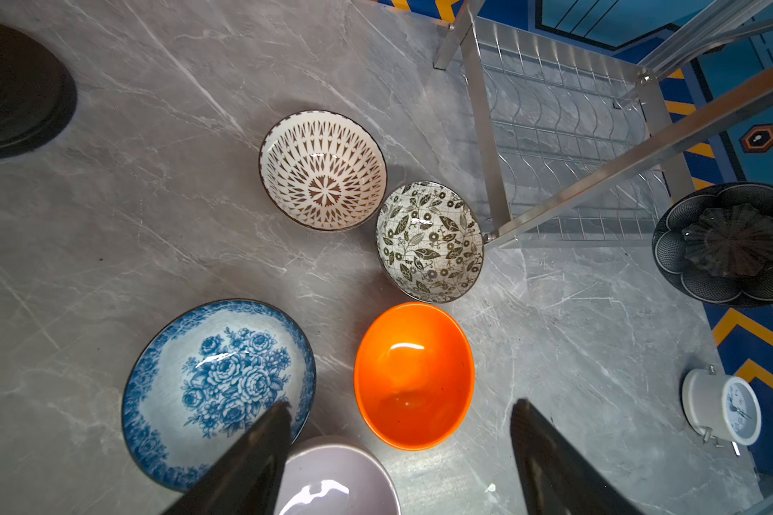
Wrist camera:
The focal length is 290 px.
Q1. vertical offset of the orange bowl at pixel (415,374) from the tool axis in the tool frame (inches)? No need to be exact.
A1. Down 6 in

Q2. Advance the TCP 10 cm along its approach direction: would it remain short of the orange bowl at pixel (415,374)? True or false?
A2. True

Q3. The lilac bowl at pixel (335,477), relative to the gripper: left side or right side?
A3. Left

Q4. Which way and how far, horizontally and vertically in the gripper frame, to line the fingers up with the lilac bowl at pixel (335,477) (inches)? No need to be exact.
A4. Left 2 in, down 8 in

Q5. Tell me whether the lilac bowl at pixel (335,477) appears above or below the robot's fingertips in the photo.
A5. Below

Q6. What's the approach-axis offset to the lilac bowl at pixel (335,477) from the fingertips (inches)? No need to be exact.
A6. Around 3 in

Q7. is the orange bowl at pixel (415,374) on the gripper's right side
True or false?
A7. True

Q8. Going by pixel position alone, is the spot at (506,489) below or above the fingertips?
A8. Below

